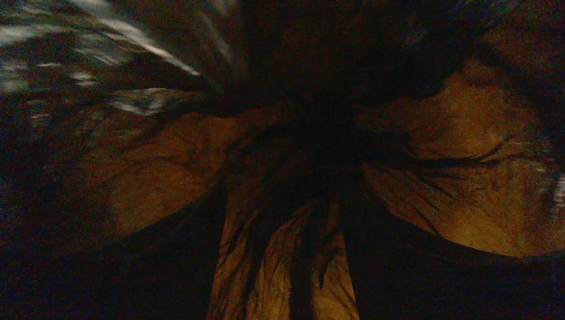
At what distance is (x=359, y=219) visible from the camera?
111 millimetres

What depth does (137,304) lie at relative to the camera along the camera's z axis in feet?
0.198

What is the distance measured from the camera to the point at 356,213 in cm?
11.6

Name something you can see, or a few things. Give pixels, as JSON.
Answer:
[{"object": "crinkled trash bag", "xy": [460, 200]}]

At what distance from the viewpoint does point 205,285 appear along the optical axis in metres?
0.112

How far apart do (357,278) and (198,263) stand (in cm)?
6.2

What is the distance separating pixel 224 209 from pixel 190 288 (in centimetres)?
5.4

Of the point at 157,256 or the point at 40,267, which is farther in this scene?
the point at 157,256

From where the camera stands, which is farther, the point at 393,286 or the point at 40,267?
the point at 393,286

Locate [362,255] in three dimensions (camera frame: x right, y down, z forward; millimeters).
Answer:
(29, 35, 106)

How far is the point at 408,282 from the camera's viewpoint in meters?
0.069

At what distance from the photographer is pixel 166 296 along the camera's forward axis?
7.4 centimetres

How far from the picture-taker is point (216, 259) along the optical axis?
0.417ft

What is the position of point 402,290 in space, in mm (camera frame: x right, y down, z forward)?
(30, 33, 72)

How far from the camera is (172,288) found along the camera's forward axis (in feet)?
0.257

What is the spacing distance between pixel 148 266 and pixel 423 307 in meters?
0.062

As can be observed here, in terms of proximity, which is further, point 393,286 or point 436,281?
point 393,286

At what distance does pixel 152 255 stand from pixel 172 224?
26mm
